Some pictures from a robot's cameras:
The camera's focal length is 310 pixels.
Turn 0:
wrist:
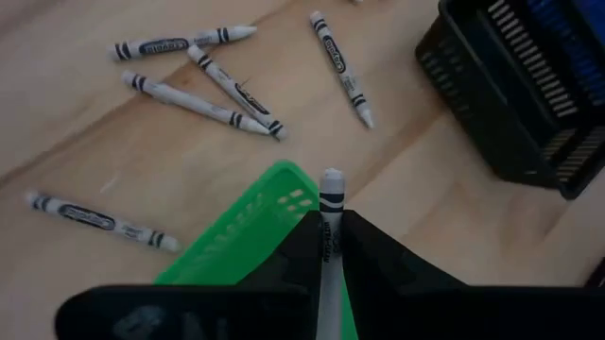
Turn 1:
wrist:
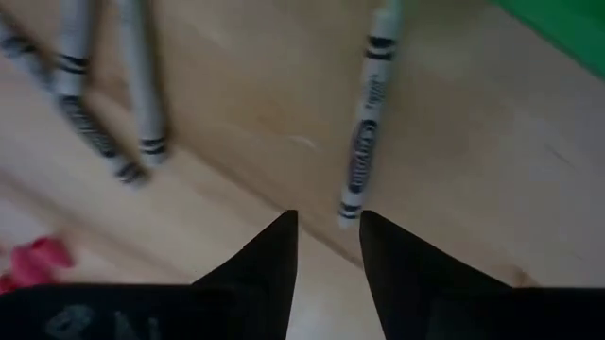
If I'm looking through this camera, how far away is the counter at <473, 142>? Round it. 11 centimeters
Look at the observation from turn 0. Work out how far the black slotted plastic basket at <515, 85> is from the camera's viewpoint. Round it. 27 centimeters
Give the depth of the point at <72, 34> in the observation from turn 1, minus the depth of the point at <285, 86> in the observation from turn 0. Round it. -10 centimeters
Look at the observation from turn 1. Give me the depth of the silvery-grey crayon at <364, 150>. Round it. 11 centimeters
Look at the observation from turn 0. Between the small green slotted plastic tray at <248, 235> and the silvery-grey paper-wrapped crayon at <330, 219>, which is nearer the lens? the silvery-grey paper-wrapped crayon
